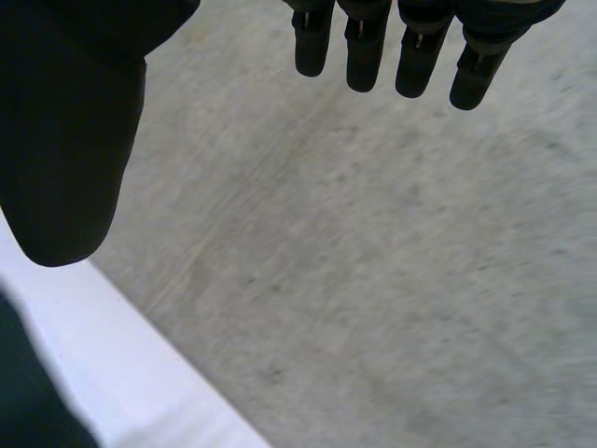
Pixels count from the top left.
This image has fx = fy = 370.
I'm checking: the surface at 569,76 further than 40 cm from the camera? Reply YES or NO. YES
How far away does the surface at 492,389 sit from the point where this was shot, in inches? 18.3 in from the camera.
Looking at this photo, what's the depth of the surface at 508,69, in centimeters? 53.0 cm.
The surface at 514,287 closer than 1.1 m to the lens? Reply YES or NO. YES
